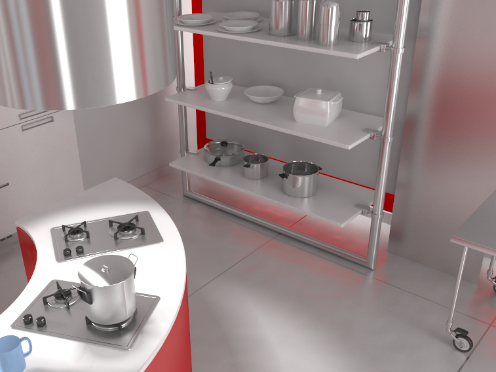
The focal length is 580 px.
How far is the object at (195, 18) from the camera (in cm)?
387.8
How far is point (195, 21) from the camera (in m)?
3.877
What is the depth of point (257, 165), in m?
4.066
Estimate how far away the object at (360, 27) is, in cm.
327.2
